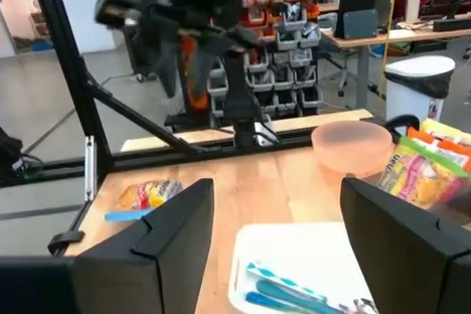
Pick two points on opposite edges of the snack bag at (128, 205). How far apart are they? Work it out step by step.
Real size ≈ 14.2 cm
Edges: (106, 220), (169, 180)
Size in the image = √((169 − 106)² + (220 − 180)²) = 75 px
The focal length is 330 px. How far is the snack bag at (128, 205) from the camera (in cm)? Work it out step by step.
Depth = focal length × real size / size in the image = 330 × 14.2 / 75 = 62.5 cm
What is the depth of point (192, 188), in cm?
9.5
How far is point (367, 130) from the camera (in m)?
0.77
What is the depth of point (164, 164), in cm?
82.5
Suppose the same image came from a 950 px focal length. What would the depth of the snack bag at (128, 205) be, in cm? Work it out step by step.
Depth = focal length × real size / size in the image = 950 × 14.2 / 75 = 179.9 cm
